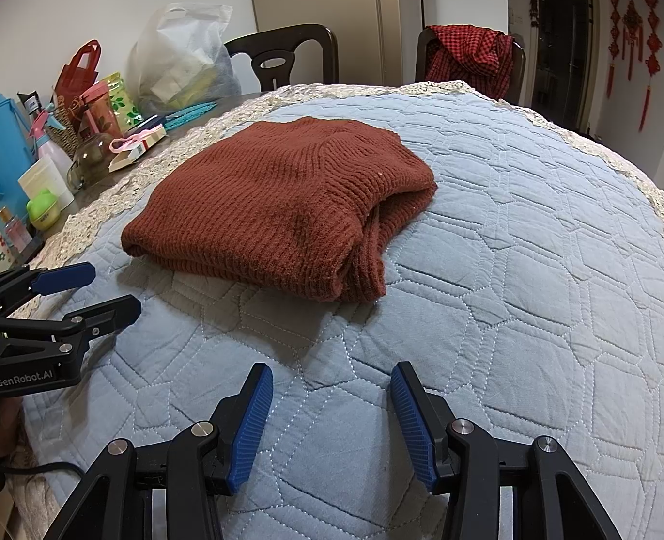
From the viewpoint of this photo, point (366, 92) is 48 cm away.
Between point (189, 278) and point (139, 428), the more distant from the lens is point (189, 278).
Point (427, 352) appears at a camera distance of 12 cm.
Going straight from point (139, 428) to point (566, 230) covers 30 cm.
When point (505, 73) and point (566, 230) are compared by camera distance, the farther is point (505, 73).
